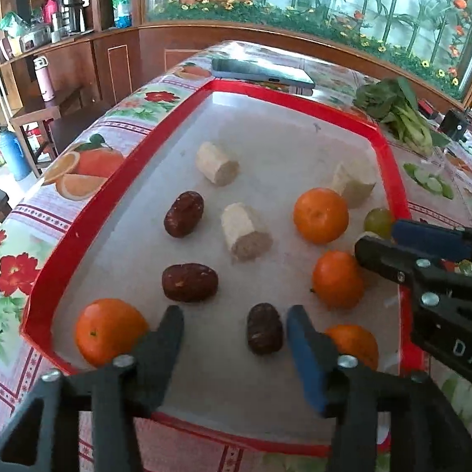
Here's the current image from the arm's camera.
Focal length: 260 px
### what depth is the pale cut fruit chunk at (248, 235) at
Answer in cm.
13.6 centimeters

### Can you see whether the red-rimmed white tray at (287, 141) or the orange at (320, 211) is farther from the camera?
the red-rimmed white tray

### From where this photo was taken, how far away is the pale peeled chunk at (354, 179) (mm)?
171 millimeters

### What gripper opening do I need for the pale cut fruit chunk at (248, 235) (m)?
0.023 meters

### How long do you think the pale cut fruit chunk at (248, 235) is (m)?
0.034 meters

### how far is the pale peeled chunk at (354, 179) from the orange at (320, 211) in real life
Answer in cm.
5.3 centimeters

